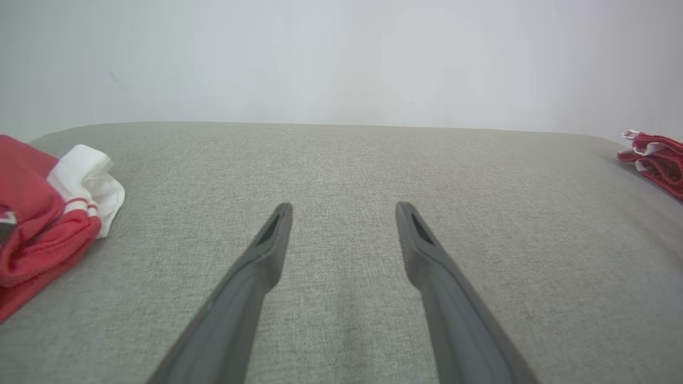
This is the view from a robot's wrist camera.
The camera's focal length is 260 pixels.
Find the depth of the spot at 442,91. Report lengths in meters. 0.546 metres
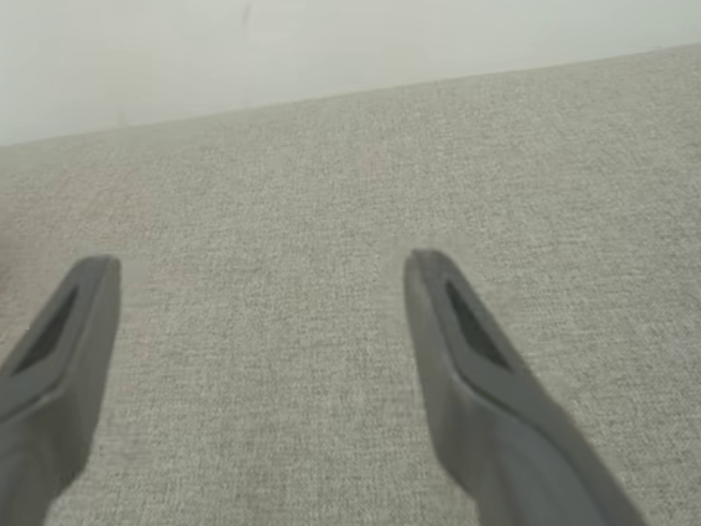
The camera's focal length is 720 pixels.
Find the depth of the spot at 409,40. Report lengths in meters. 0.466 metres
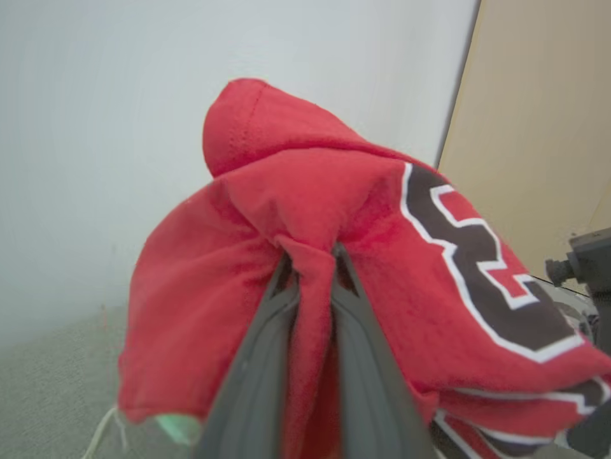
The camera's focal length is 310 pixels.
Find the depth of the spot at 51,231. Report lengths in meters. 0.355 metres
